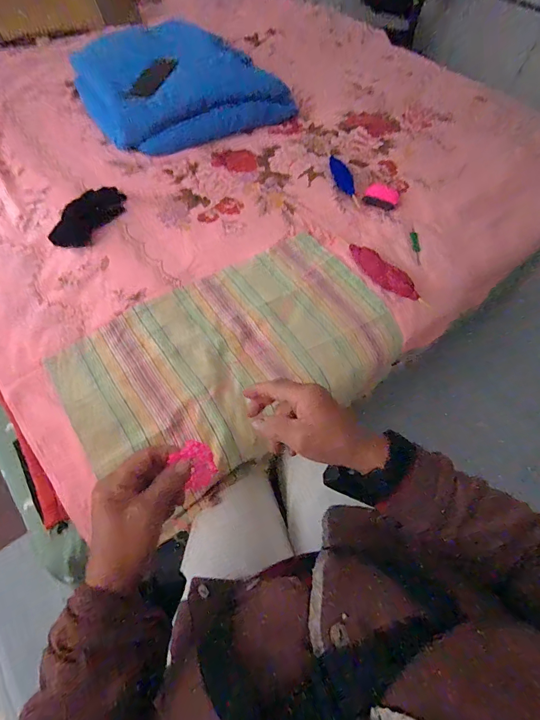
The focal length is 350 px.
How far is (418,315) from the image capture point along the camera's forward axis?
0.720 m

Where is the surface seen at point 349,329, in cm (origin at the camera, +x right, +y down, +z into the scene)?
(15.5, -5.9, 68.8)

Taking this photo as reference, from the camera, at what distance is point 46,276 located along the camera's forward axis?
73.1 cm

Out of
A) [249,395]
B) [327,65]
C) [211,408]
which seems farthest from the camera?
[327,65]

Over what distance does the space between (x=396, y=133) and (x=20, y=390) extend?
1.335m

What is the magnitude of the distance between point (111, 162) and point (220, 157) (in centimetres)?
29.9

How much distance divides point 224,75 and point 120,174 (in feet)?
1.626

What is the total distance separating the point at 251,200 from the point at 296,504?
0.737 m

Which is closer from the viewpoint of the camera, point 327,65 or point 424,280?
point 424,280

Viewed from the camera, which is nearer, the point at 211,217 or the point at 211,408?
the point at 211,408

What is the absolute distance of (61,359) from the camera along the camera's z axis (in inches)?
24.40

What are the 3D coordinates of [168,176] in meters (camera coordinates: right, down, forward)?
(-0.273, -0.494, 0.949)

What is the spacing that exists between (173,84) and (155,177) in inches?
13.73

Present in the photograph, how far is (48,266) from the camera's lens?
750mm

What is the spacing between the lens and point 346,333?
2.245 ft

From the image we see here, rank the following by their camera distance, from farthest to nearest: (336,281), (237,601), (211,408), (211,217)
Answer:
(211,217), (336,281), (211,408), (237,601)

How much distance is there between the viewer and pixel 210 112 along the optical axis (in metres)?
1.103

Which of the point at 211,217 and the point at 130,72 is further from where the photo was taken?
the point at 130,72

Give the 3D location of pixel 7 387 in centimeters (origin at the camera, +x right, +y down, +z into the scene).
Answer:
(-43.6, 4.5, 58.5)

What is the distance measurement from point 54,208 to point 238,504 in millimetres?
805

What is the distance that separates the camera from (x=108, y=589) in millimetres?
277

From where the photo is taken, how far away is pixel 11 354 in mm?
623

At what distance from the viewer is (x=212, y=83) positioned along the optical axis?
42.70 inches
